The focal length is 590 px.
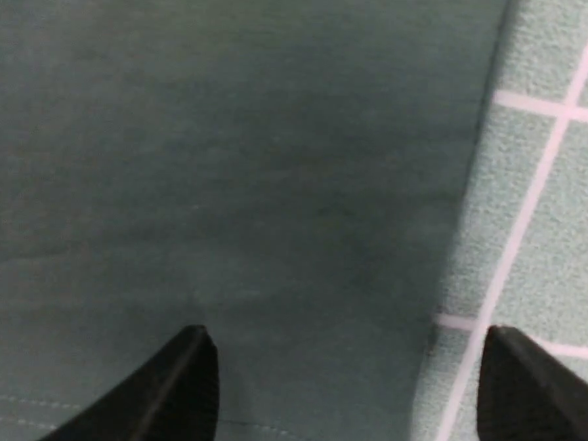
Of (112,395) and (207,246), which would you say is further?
(207,246)

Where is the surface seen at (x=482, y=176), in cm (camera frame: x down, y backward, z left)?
(-0.8, -10.6, -3.4)

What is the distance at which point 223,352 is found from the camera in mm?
121

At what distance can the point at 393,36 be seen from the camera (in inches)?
3.75

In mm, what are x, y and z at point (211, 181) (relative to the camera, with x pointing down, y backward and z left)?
(-7, -107, 15)

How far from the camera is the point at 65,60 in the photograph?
0.326ft

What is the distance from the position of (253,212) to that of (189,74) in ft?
0.087

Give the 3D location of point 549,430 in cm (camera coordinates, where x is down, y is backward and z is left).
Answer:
(3.0, -8.3, -3.7)

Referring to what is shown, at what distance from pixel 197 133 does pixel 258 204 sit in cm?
1.6

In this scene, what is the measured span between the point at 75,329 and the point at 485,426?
0.082 metres

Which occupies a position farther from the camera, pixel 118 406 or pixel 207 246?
pixel 207 246

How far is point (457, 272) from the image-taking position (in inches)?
4.47

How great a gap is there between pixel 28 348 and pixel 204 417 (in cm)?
4.0

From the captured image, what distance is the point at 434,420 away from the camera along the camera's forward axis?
0.420 feet

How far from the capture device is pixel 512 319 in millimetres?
117

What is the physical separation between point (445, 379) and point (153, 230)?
0.067 meters

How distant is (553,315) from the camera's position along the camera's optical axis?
116mm

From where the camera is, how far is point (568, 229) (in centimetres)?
10.9

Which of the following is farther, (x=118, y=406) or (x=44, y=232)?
(x=44, y=232)

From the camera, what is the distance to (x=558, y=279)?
0.372 ft

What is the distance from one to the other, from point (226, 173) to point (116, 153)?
19 millimetres
